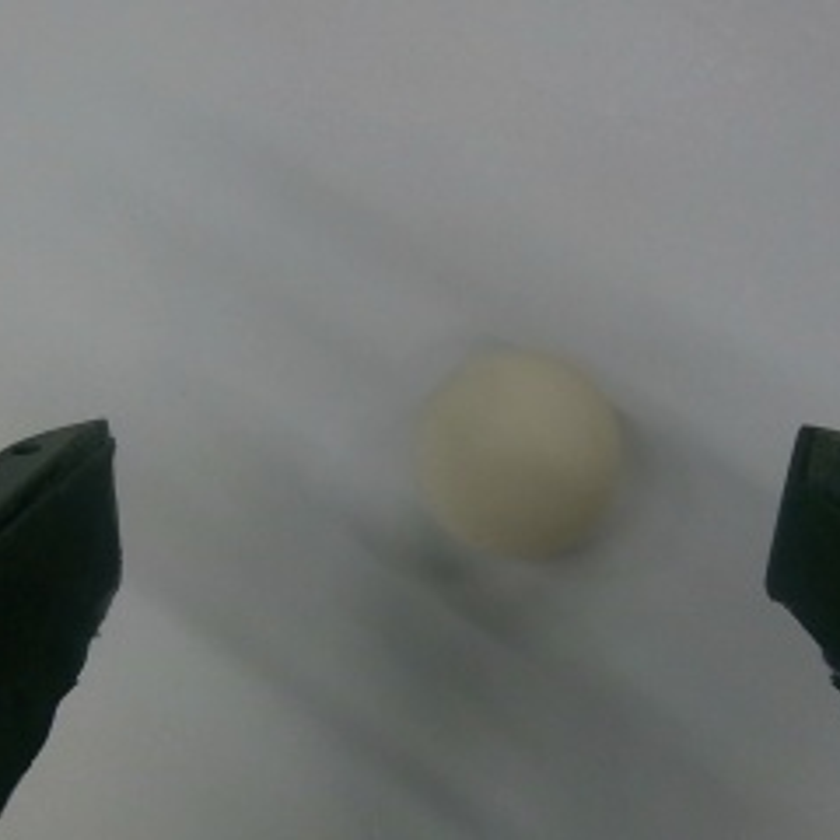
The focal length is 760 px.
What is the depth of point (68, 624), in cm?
7.9
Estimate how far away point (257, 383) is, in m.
0.174
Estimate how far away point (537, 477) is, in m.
0.166
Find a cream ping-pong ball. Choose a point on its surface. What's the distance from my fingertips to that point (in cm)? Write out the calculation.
Where the fingertips would meet: at (426, 464), depth ≈ 11.2 cm
Cream ping-pong ball: at (519, 428), depth ≈ 17.0 cm
Ahead = object depth - fingertip depth = 17.0 - 11.2 = 5.8 cm
Right of the fingertips ≈ 2.5 cm
Down from the fingertips ≈ -0.4 cm
Distance = √(ahead² + right² + down²) = √(5.8² + 2.5² + (-0.4)²) = 6.3 cm
